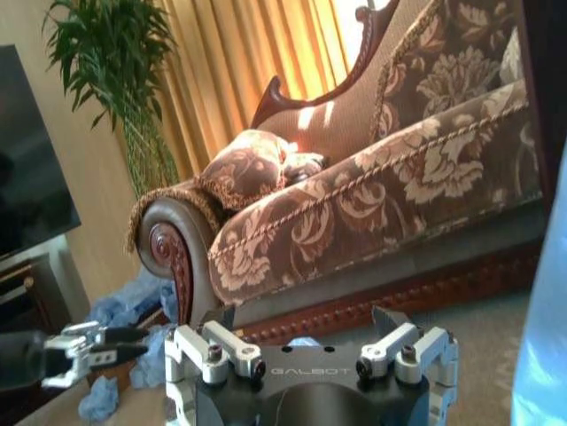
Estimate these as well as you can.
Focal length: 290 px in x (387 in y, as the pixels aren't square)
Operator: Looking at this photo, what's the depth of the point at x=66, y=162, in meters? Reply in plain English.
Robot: The point at x=66, y=162 has a depth from the camera of 2.253 m.
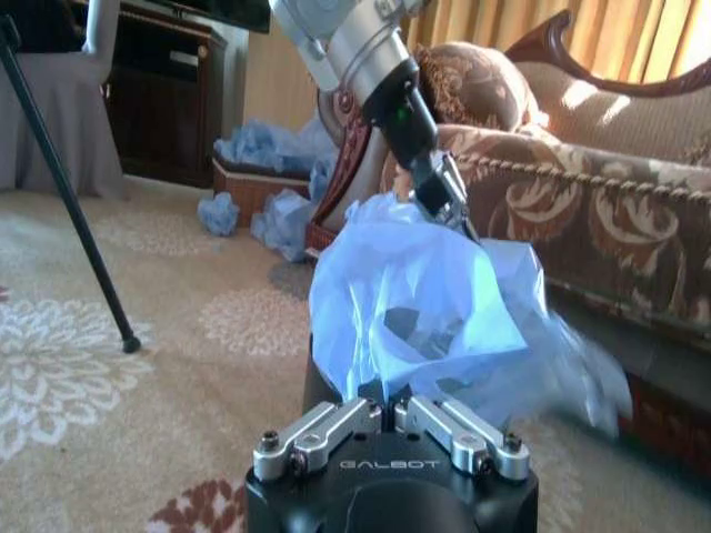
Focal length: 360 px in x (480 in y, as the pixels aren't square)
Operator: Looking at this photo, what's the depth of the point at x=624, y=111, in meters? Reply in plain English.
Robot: The point at x=624, y=111 has a depth from the camera of 1.351 m.
